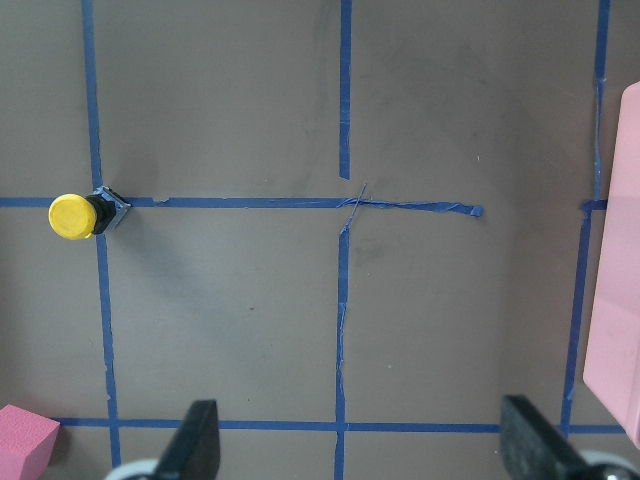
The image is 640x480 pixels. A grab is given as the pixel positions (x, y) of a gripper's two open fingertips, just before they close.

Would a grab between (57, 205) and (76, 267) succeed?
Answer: No

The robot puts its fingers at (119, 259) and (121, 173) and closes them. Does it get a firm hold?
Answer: No

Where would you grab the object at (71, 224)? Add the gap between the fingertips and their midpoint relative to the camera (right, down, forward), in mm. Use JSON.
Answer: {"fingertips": [[79, 181], [97, 245]], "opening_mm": 58, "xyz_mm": [-207, -25, 413]}

